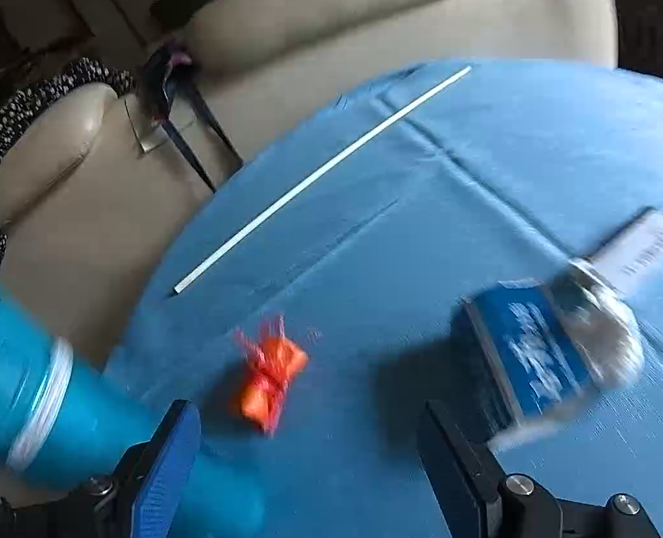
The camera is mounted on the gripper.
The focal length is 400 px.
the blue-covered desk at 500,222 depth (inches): 12.6
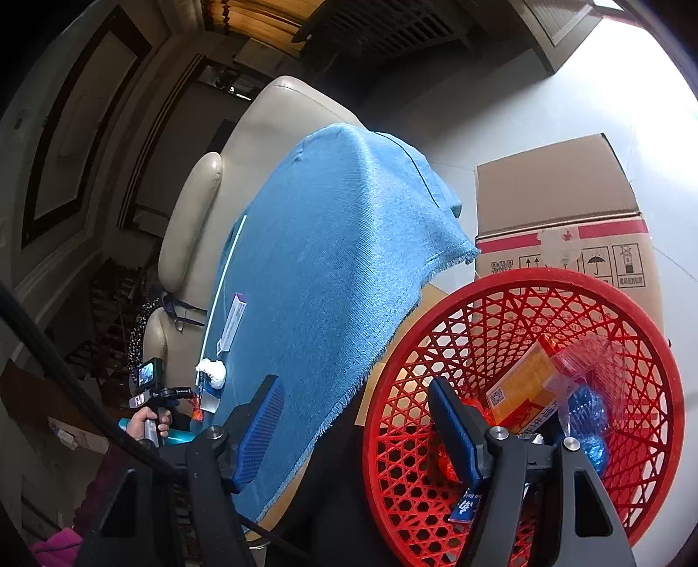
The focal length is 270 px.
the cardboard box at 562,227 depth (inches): 8.9
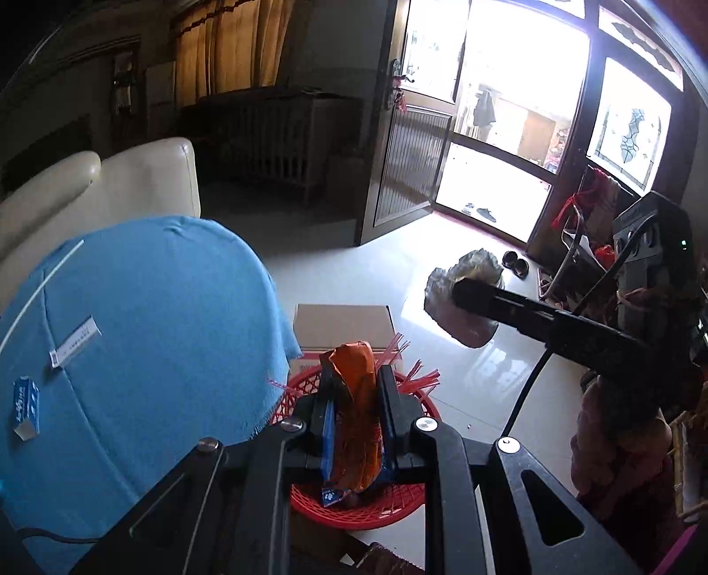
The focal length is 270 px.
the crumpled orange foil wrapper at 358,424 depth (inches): 4.2
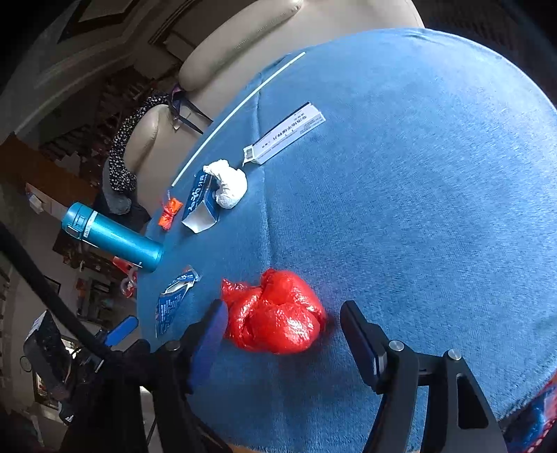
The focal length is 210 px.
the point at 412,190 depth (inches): 4.9
